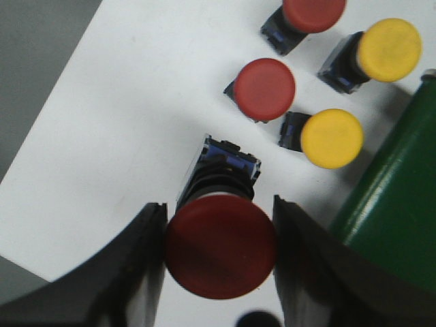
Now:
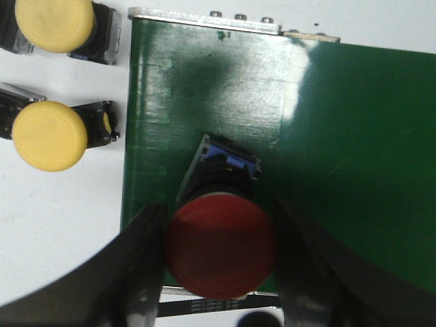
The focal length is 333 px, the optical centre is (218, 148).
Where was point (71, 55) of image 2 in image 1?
[334, 74]
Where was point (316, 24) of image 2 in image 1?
out of view
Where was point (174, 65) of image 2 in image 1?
out of view
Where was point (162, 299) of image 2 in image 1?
hidden
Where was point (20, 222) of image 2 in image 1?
hidden
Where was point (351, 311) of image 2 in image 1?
on the gripper
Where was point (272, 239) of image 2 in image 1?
on the gripper
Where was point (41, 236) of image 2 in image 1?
hidden
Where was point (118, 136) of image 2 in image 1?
hidden
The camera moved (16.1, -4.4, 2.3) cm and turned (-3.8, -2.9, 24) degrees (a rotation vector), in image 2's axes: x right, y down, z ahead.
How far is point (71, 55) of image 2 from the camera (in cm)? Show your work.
Match in image 1: (334, 74)
Lens distortion: small
With the camera's turn undone = (334, 74) rotated by (3.8, 2.9, -24) degrees = (309, 3)
Parallax in x = 309 - 71 = 238 px
Pixels from centre = 309 - 218 = 91 px
Depth = (focal length · move right - pixels from centre · move ahead) / parallax = (333 · 16.1 - 91 · 2.3) / 238 = (5361.3 - 209.3) / 238 = 5152 / 238 = 21.6 cm
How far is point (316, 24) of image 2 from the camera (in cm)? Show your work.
Match in image 1: out of view, so can't triangulate
Depth by eye ≈ 24.2 cm
